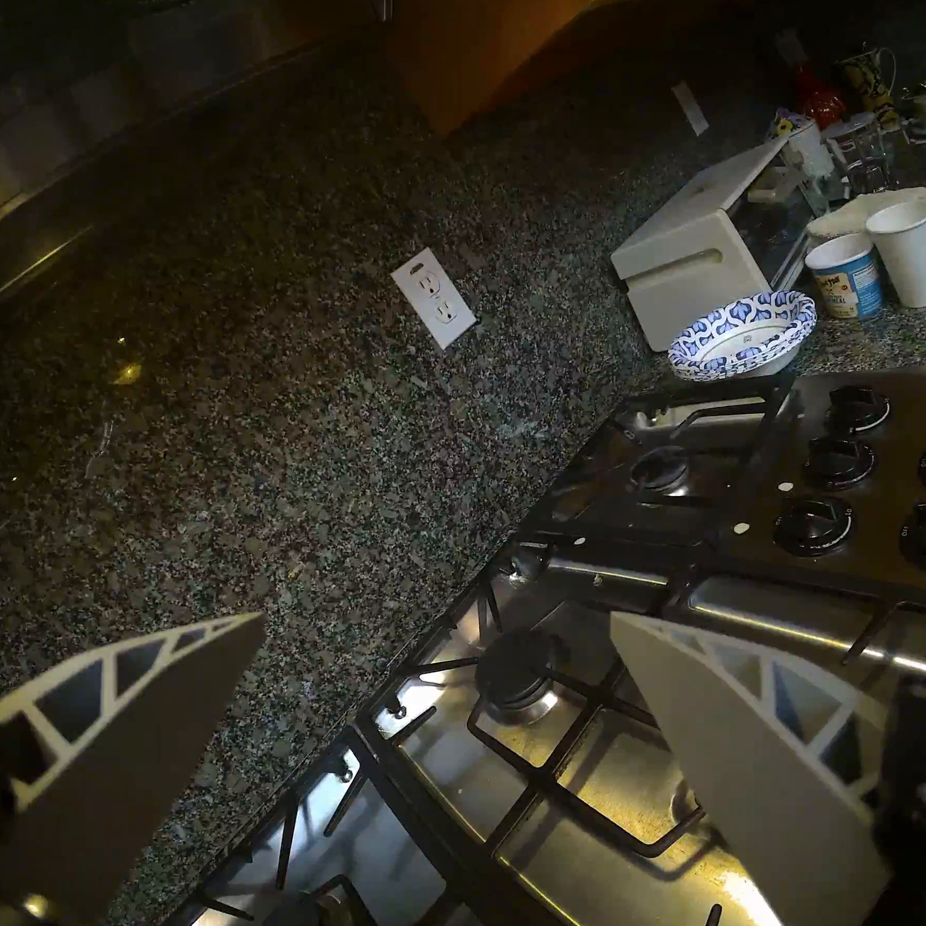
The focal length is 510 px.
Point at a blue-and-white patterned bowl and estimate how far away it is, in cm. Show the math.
Pixel: (721, 335)
Edge pixels: (668, 353), (815, 323)
Size in the image = sqrt((815 - 668)^2 + (353 - 323)^2) = 150 px
True size ≈ 17.5 cm
Depth = focal length * true size / size in the image = 510 * 17.5 / 150 = 59.5 cm
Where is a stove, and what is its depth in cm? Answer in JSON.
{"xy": [508, 814], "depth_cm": 34.0}
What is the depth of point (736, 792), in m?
0.071
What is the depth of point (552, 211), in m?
0.730
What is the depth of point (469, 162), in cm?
65.2
